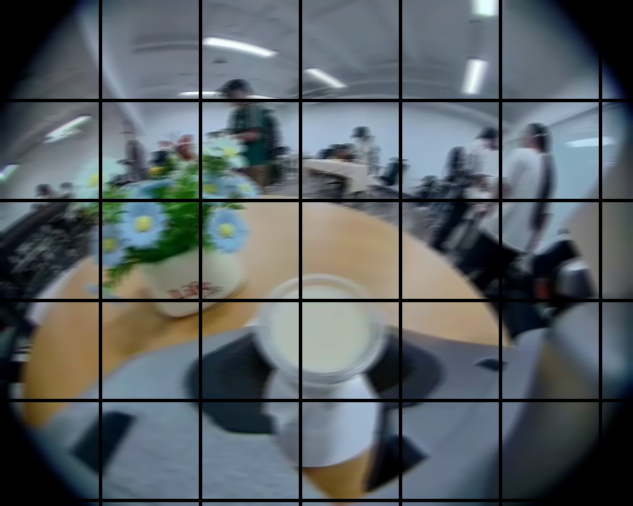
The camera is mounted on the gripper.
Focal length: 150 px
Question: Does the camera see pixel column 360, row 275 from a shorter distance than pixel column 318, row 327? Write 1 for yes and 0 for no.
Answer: 0

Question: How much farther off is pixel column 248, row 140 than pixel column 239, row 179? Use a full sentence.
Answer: From the camera, pixel column 248, row 140 is more distant than pixel column 239, row 179 by 975 millimetres.

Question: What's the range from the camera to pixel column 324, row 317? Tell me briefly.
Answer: The depth of pixel column 324, row 317 is 69 millimetres.

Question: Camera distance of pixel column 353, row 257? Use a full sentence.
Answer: Pixel column 353, row 257 has a depth from the camera of 265 millimetres.

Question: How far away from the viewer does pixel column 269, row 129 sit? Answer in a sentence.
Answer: The distance from the camera to pixel column 269, row 129 comes out to 1175 millimetres.

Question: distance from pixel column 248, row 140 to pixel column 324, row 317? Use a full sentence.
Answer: A string stretched from pixel column 248, row 140 to pixel column 324, row 317 would measure 1617 millimetres.

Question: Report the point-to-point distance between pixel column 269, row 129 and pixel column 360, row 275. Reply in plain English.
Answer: Straight-line distance, pixel column 269, row 129 to pixel column 360, row 275: 1634 millimetres.

